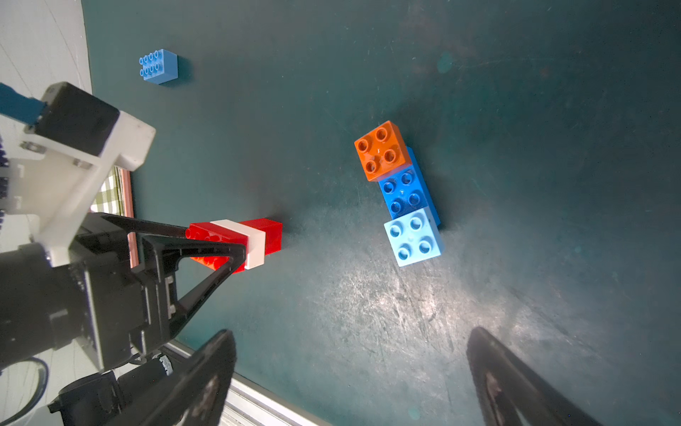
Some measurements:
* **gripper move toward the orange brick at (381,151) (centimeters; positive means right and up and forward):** (2.8, 4.5, 11.6)
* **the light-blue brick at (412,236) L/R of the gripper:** right
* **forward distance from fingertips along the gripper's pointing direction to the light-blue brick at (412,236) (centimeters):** 8.2
